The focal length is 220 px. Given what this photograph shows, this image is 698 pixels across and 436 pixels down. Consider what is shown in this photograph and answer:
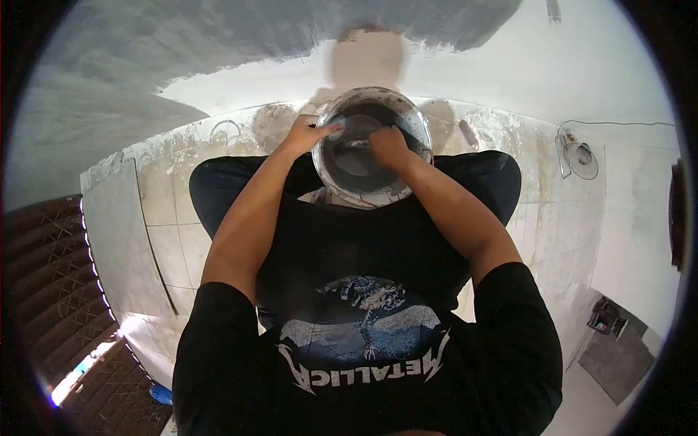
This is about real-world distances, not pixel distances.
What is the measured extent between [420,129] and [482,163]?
7.10 inches

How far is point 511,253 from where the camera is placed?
0.291m

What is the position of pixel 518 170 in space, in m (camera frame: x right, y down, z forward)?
(0.399, -0.102, 0.397)

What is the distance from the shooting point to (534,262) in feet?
3.387

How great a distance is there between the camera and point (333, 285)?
0.361 metres

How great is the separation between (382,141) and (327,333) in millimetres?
396

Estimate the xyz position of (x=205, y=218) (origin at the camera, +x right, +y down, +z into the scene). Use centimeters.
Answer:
(-31.5, 0.9, 43.0)

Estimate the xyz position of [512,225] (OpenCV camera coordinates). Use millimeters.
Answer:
(936, 63, 1004)

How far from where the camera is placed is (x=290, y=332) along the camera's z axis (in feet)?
0.818

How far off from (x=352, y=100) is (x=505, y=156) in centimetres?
37.8

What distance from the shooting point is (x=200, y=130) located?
2.973 ft

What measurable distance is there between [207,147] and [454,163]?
1069mm

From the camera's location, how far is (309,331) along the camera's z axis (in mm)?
265

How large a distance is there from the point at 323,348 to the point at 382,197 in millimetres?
388

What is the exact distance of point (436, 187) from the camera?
37.9 centimetres

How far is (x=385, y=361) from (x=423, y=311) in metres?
0.084

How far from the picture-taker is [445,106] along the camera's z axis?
0.899 metres

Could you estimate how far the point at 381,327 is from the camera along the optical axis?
267 mm
